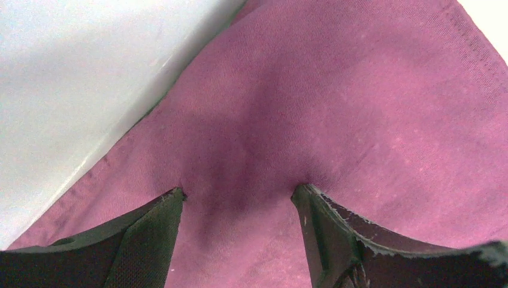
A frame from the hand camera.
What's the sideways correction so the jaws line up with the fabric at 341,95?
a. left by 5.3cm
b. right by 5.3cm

b.

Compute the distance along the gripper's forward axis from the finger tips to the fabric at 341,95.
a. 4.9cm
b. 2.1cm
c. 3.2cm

c.

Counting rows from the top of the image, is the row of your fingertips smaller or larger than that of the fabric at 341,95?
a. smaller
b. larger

b.

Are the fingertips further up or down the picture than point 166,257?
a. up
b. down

a.

